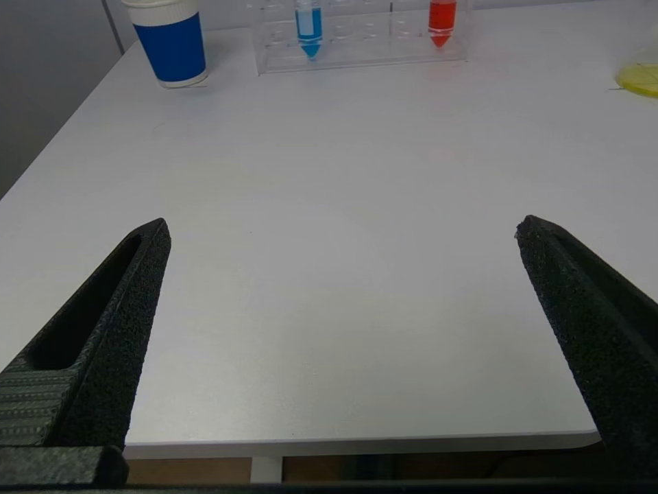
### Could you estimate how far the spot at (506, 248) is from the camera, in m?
0.302 m

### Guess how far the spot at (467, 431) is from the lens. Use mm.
216 mm

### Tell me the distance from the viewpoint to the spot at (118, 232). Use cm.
34.0 cm

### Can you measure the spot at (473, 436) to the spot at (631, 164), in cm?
27.6 cm

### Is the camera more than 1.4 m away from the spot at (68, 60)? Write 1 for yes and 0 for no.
0

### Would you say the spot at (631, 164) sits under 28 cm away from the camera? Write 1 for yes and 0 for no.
0

